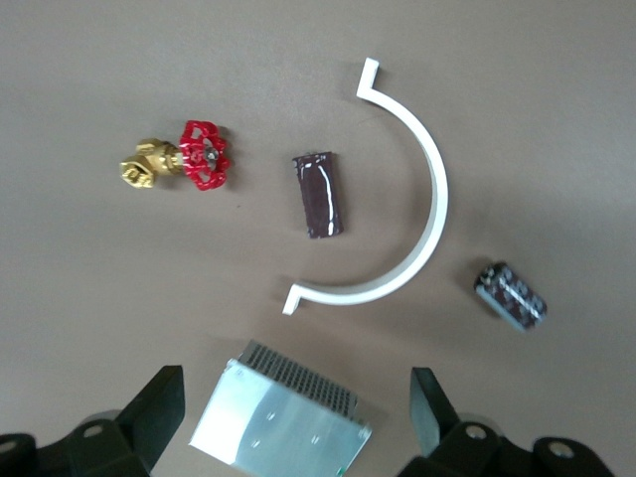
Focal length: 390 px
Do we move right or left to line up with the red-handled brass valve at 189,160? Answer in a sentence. Relative to my fingers, the red-handled brass valve at 189,160 is on my left.
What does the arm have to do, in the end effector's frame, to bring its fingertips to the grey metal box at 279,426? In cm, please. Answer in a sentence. The fingertips will meet the grey metal box at 279,426 after a gripper-frame move of 2.5 cm left, 10.5 cm down and 14.7 cm forward.
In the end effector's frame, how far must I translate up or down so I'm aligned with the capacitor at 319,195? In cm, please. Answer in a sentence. For the arm to point straight at the capacitor at 319,195, its up/down shift in the gripper's own frame is 8.6 cm up.
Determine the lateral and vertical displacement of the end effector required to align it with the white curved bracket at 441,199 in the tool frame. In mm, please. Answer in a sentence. The in-plane displacement from the gripper axis to the white curved bracket at 441,199 amounts to 96 mm right and 83 mm up.
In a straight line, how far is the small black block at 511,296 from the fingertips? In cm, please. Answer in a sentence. From the fingertips, the distance to the small black block at 511,296 comes to 18.7 cm.
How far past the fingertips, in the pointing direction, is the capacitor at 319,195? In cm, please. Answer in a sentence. For the fingertips to be even with the capacitor at 319,195, the arm must advance 13.4 cm.
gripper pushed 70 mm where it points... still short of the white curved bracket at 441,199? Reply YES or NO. YES
